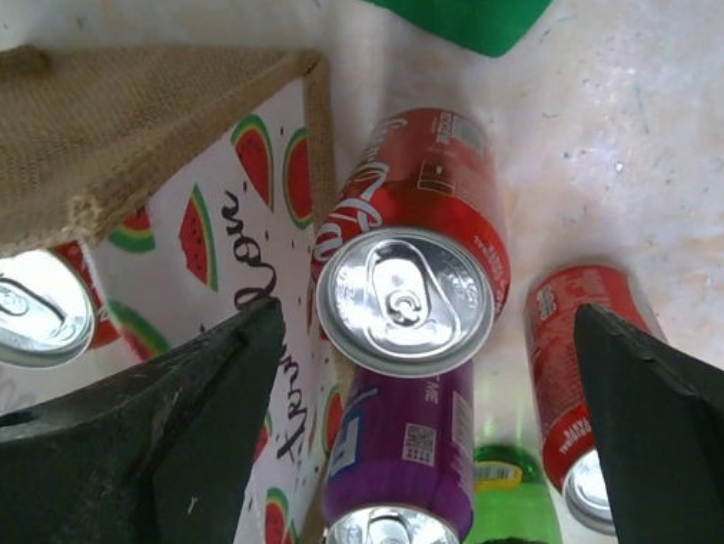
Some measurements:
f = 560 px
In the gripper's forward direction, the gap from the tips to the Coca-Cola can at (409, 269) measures 0.016 metres.
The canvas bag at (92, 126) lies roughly 0.149 metres from the fingertips.
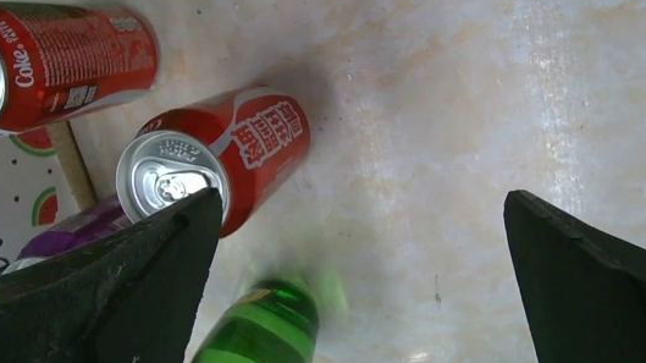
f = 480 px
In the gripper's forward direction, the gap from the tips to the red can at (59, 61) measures 0.093 metres.
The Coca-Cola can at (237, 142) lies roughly 0.089 metres from the fingertips.
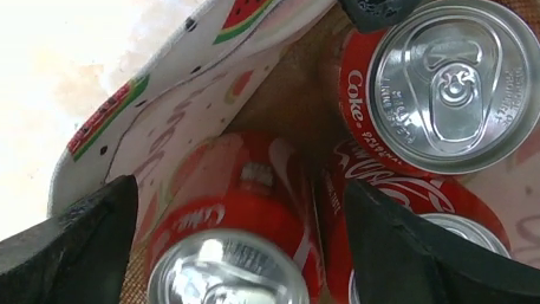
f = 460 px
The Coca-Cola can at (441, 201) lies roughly 0.064 metres from the fingertips.
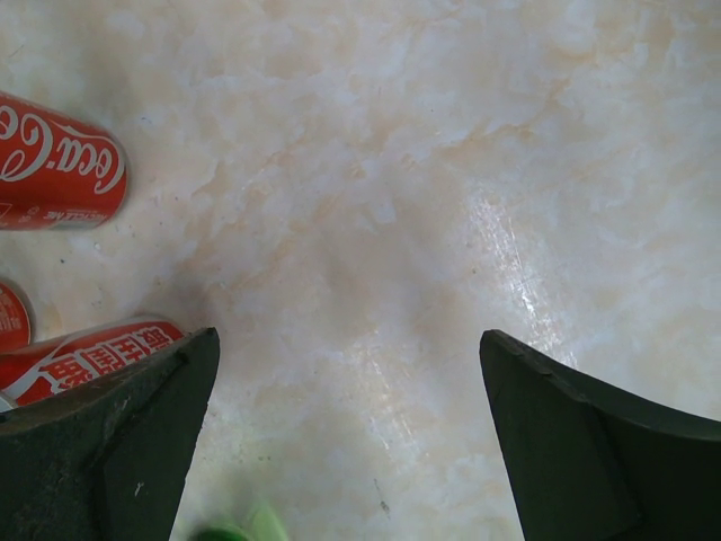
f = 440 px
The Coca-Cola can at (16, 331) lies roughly 0.233 metres from the fingertips.
